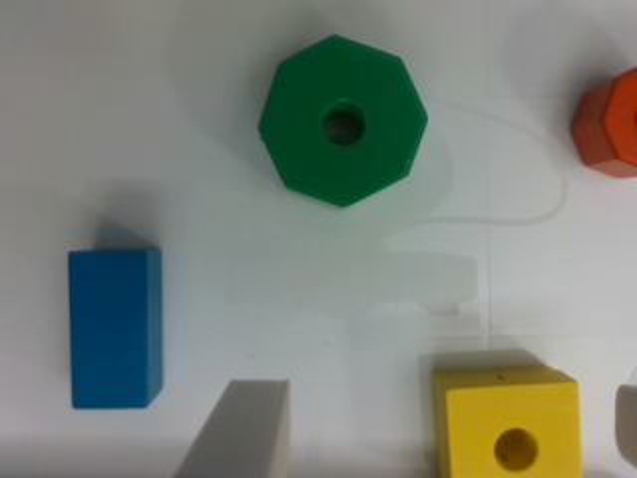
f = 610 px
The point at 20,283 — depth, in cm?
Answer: 25.7 cm
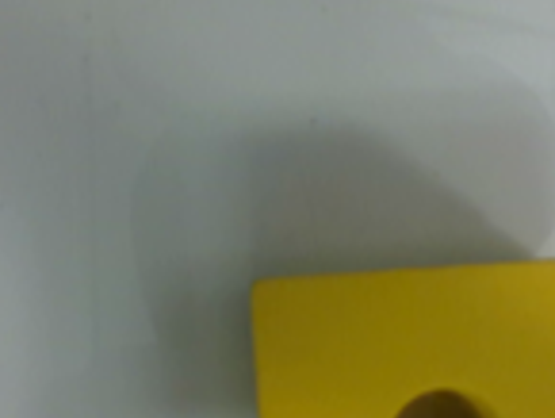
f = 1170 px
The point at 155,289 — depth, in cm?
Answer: 18.7 cm
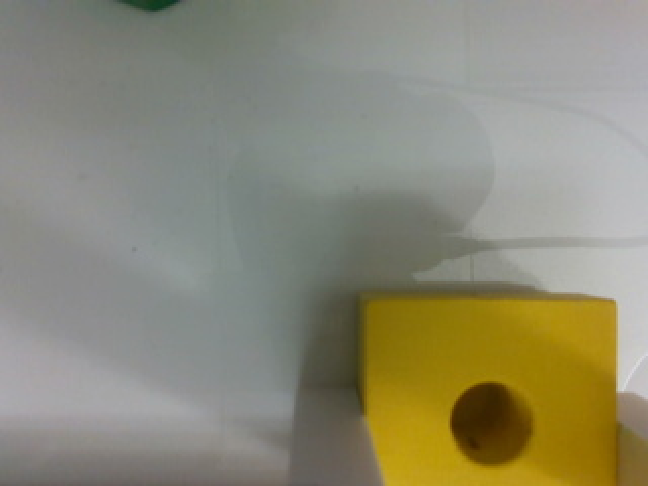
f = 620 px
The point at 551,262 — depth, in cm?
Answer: 15.4 cm
